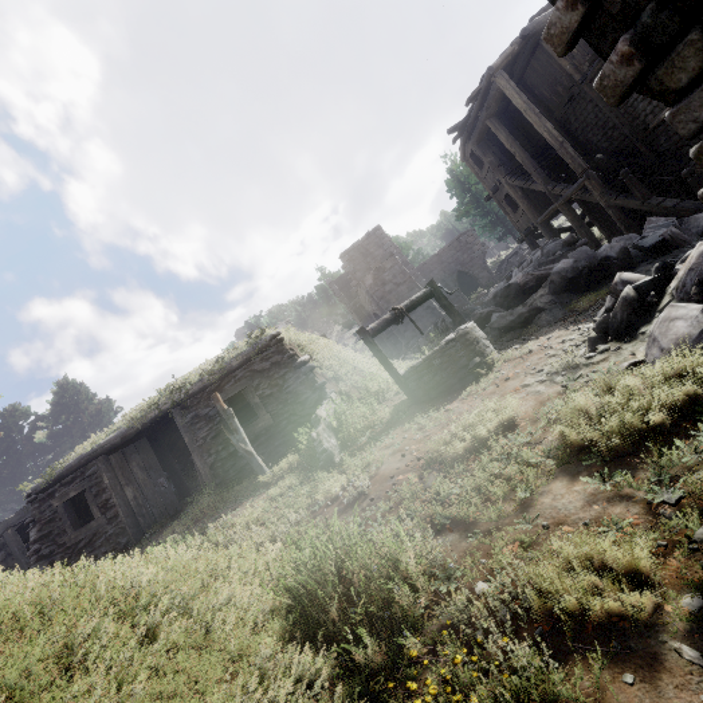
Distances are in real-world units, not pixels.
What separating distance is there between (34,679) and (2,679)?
0.14m

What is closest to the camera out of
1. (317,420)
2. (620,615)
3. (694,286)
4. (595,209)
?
(620,615)

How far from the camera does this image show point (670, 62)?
4.10 meters

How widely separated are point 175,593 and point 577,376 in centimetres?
524

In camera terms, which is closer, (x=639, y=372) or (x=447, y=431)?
(x=639, y=372)

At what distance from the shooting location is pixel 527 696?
237 centimetres

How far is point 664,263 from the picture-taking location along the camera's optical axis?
6788 mm

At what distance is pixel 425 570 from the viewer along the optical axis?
11.7 ft

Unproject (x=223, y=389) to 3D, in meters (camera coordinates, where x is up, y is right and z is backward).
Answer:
(-1.00, -3.38, -11.15)

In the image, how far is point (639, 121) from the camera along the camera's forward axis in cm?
1516

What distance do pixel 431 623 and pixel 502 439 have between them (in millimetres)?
2559

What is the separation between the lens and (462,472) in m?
4.93

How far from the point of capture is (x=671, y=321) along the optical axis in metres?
4.82

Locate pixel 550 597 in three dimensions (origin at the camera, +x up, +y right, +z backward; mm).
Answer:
(-1557, 1256, -2813)

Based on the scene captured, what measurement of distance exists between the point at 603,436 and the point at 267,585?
3301 mm

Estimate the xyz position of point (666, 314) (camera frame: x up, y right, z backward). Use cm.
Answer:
(42, 353, -497)

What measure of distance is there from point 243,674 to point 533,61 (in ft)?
71.1

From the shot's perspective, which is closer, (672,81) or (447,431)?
(672,81)

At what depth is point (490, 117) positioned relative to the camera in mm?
18481

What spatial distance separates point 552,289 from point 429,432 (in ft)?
18.4

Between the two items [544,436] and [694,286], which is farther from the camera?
[694,286]

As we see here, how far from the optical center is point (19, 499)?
138 ft

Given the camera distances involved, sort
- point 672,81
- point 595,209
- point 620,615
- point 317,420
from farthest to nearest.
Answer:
point 595,209, point 317,420, point 672,81, point 620,615
